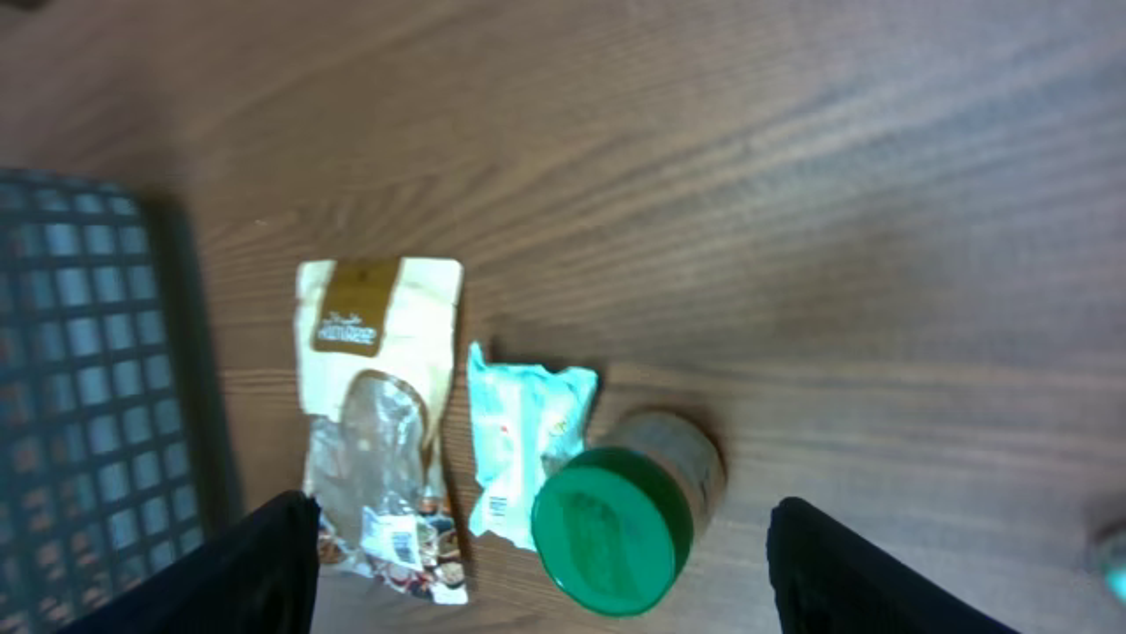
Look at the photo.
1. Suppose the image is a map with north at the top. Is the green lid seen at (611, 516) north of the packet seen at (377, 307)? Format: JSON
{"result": "no"}
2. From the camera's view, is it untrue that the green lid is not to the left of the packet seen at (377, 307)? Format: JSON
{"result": "no"}
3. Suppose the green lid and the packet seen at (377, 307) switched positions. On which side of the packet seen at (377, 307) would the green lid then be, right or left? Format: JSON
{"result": "left"}
